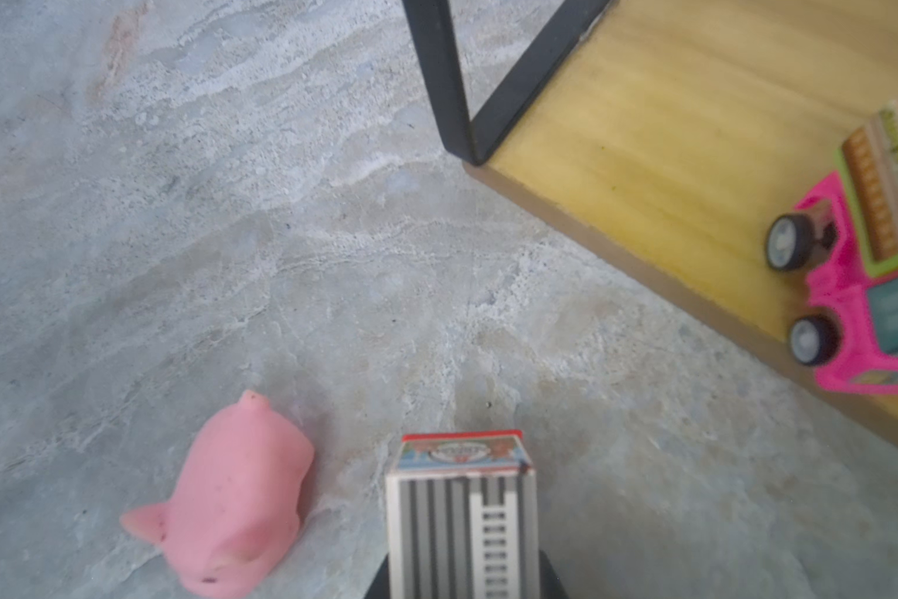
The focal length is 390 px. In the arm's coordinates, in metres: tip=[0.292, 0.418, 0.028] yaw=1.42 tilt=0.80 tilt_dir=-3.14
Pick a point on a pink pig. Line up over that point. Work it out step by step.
Pink pig: pixel (222, 527)
Spot straight below the gripper: (460, 572)
Error right in the image ≈ -0.055 m
Error up in the image ≈ 0.010 m
Image right, in the arm's axes = (cos(yaw), sin(yaw)) = (cos(1.42), sin(1.42)) = (0.150, 0.989)
Image up, in the arm's axes = (-sin(yaw), cos(yaw)) = (-0.989, 0.150)
Move = error right × image right + error up × image up = -0.055 × (0.150, 0.989) + 0.010 × (-0.989, 0.150) = (-0.018, -0.053) m
Target = tip + move = (0.292, 0.418) + (-0.018, -0.053) = (0.274, 0.365) m
Distance to move = √((-0.018)² + (-0.053)²) = 0.056 m
Lined up already (within 0.02 m)? 0.056 ≥ 0.02, so no
